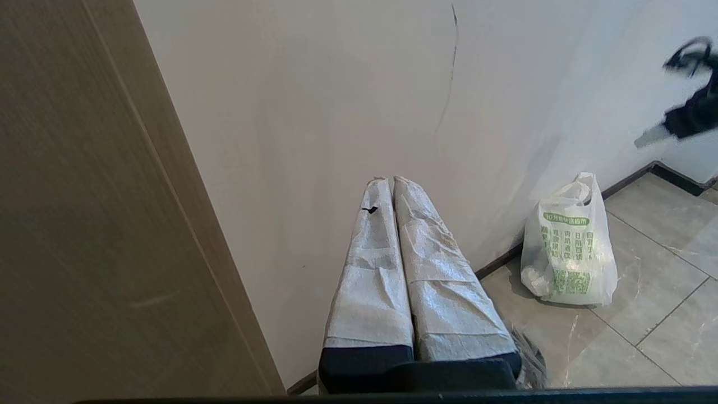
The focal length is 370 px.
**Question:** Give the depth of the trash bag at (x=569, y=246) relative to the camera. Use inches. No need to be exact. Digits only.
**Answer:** 38

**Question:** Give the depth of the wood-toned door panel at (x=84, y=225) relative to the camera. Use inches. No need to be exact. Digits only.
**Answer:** 7

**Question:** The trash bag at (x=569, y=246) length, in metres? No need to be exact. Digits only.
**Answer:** 0.33

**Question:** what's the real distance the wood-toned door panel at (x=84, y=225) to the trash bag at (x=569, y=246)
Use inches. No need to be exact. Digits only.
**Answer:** 42

